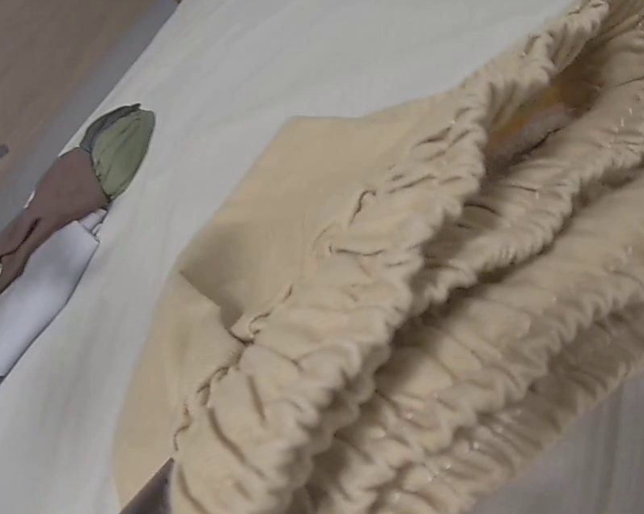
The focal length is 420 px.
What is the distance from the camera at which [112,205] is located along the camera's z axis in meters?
0.51

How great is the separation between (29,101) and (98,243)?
28.87 inches

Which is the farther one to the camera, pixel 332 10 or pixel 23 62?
pixel 23 62

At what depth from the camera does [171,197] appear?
404 mm

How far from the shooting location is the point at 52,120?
93.2cm

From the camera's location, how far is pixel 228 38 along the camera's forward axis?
0.60m

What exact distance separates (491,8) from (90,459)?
429 millimetres

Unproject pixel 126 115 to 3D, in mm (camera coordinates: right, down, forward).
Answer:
(-306, -225, 595)

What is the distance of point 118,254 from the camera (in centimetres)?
41.3

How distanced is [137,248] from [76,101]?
0.87 metres

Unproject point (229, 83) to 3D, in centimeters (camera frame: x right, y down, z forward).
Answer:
(-11.0, -21.2, 48.0)

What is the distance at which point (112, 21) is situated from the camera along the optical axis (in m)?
1.04

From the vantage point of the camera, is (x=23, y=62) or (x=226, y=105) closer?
(x=226, y=105)

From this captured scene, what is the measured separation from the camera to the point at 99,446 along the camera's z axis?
0.26 m

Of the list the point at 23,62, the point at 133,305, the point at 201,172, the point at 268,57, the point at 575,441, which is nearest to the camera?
the point at 575,441

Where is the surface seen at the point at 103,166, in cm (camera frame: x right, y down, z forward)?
(-30.0, -12.5, 52.3)

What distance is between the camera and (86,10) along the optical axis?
97.8 centimetres

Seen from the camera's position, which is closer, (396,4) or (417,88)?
(417,88)

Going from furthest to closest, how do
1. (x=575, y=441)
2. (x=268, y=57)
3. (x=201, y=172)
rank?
(x=268, y=57) > (x=201, y=172) > (x=575, y=441)

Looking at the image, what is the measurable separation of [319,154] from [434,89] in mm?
88

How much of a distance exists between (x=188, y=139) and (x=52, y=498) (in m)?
0.39

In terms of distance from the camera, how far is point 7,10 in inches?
31.63

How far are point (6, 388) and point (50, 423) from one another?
164 millimetres
